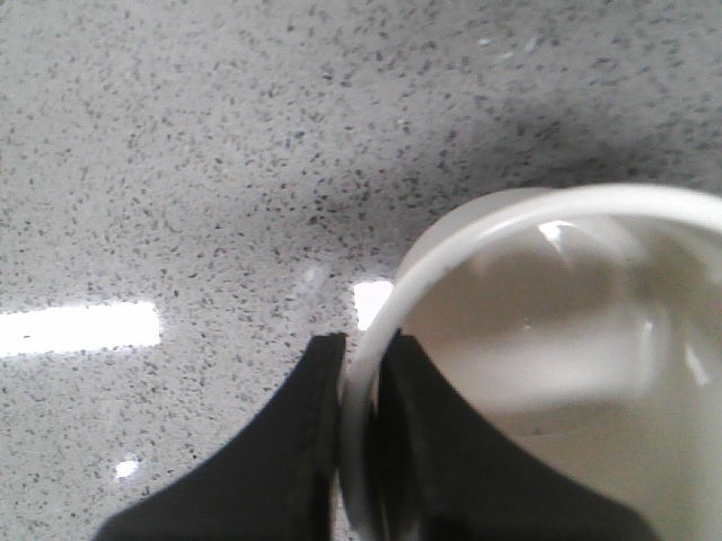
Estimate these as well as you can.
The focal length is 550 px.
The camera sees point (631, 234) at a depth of 15 centimeters.
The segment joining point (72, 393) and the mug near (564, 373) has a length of 19 centimeters.
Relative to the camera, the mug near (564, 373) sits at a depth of 18 centimeters.
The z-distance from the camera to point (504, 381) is 18 centimeters.
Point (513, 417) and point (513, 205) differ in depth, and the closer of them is point (513, 205).
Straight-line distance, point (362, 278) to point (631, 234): 9 centimeters.
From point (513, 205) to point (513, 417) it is 11 centimeters.
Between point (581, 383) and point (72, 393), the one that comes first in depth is point (581, 383).
